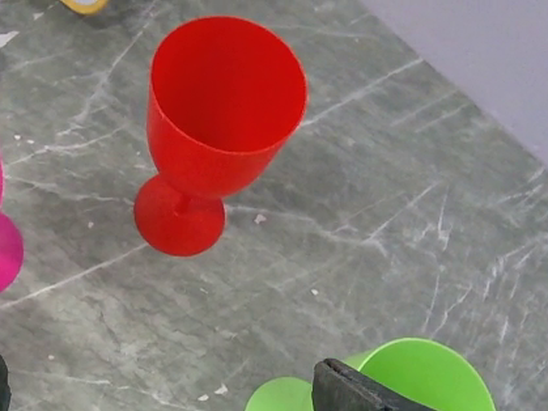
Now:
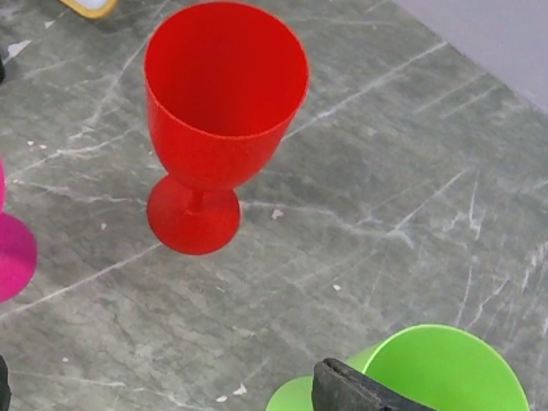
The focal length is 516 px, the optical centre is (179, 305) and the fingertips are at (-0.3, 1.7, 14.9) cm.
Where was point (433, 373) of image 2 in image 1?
[410, 380]
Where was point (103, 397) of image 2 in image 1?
[88, 394]
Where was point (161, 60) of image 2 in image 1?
[165, 72]
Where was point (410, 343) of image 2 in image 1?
[395, 351]
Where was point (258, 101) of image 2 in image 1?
[253, 114]
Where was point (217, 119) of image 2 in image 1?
[215, 131]
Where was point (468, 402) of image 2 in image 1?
[443, 404]
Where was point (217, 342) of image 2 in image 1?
[200, 342]
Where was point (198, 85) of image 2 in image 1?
[195, 95]
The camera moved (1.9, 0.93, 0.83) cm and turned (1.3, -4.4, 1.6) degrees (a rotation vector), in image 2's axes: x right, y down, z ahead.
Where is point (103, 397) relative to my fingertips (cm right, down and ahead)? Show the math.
Match in image 1: (88, 394)
Lens distortion: small
Without the rotation = (88, 394) rotated by (-1.3, 4.4, -1.6) degrees = (131, 407)
Parallax in x = 131 - 103 = 28 px
Pixels from centre = 131 - 179 = -48 px
Depth = (focal length * move right - pixels from centre * move ahead) / parallax = (516 * 1.9 - (-48) * 0.83) / 28 = (980.4 - (-39.84)) / 28 = 1020.24 / 28 = 36.4 cm
Right of the camera = (x - centre x) * depth / focal length = (103 - 179) * 36.4 / 516 = -5.4 cm
Down from the camera = (y - centre y) * depth / focal length = (397 - 305) * 36.4 / 516 = 6.5 cm
From the fingertips = (right, down, depth) - fingertips = (-5.4, 6.5, 36.4) - (-0.3, 1.7, 14.9) = (-5.1, 4.8, 21.5) cm
If I closed now, would that point be between the fingertips? no
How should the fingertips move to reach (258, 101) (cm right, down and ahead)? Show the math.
Match in image 1: (253, 114)
Lens distortion: small
Without the rotation = (253, 114) rotated by (-1.3, 4.4, -1.6) degrees = (288, 122)
Parallax in x = 288 - 258 = 30 px
Pixels from centre = 288 - 179 = 109 px
Depth = (focal length * move right - pixels from centre * move ahead) / parallax = (516 * 1.9 - 109 * 0.83) / 30 = (980.4 - 90.47) / 30 = 889.93 / 30 = 29.7 cm
Right of the camera = (x - centre x) * depth / focal length = (258 - 179) * 29.7 / 516 = 4.5 cm
Down from the camera = (y - centre y) * depth / focal length = (101 - 305) * 29.7 / 516 = -11.7 cm
From the fingertips = (right, down, depth) - fingertips = (4.5, -11.7, 29.7) - (-0.3, 1.7, 14.9) = (4.8, -13.4, 14.8) cm
If I closed now, would that point be between the fingertips? no
